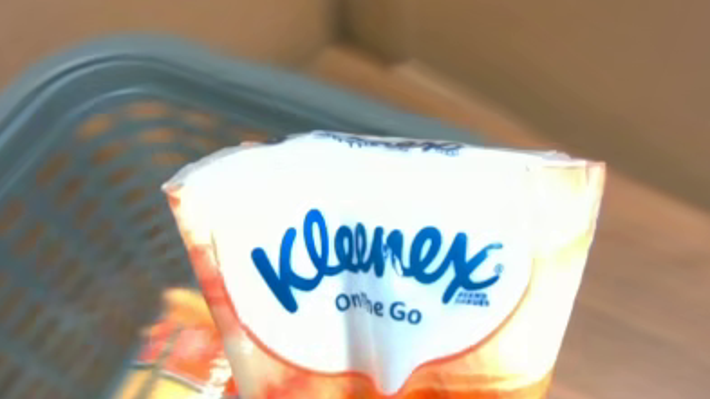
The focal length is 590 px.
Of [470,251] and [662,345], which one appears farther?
[662,345]

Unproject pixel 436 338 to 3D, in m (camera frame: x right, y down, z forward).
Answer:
(0.009, 0.015, 0.062)

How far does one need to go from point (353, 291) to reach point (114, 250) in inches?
16.39

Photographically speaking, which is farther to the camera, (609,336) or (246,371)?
(609,336)

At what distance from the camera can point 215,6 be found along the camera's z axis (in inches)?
22.94

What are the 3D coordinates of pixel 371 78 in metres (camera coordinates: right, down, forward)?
(0.021, -0.149, 0.729)

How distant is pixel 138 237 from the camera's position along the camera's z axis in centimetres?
45.5

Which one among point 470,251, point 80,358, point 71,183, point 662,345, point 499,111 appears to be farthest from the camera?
point 499,111

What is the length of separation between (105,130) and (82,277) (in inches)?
4.46

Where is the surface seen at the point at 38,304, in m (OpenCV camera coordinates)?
(-0.207, 0.069, 0.394)

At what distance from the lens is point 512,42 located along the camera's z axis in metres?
0.619

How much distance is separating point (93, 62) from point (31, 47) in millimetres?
140

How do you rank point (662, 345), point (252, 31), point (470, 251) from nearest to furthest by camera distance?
point (470, 251)
point (662, 345)
point (252, 31)

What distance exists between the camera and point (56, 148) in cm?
35.4

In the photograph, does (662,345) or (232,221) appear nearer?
(232,221)

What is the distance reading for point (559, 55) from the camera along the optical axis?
596 mm

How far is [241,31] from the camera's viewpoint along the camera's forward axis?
2.063ft

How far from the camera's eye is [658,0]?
49.6 cm

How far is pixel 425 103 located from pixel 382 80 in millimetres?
64

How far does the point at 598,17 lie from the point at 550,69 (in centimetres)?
8.5

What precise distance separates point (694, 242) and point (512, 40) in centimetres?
28.9

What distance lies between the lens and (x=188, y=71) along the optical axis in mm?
350

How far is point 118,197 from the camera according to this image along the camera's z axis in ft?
1.372
